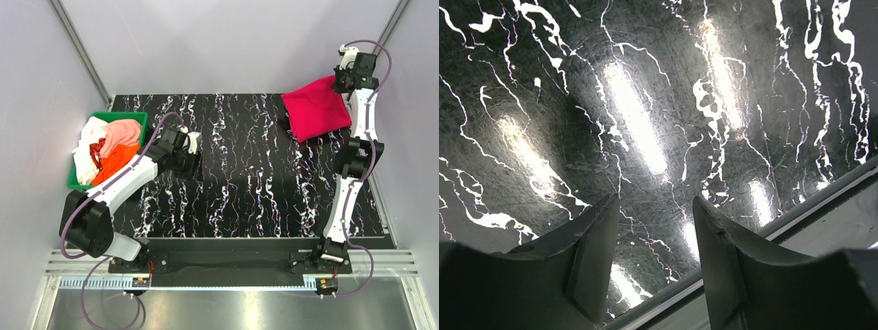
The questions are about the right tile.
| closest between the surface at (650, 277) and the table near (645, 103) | table near (645, 103) |
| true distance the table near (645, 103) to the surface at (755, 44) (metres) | 0.121 |
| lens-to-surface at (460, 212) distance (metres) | 0.215 |
